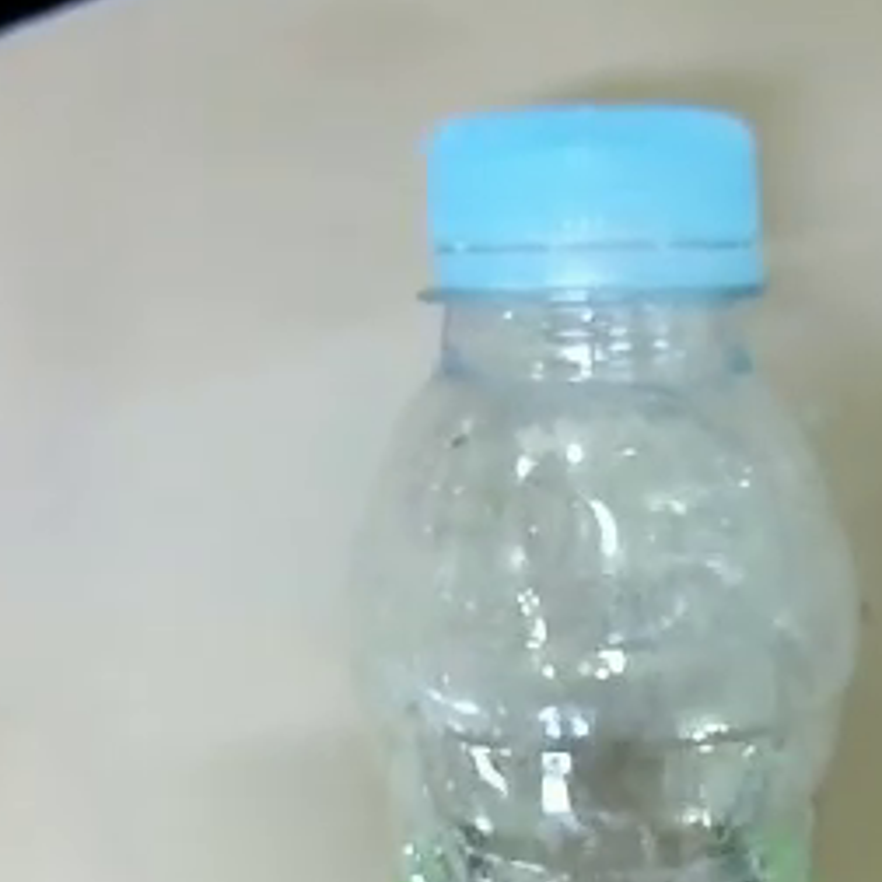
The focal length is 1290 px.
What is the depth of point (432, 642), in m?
0.107
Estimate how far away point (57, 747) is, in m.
0.176
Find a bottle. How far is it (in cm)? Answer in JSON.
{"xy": [603, 596], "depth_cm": 10.4}
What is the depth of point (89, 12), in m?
0.146
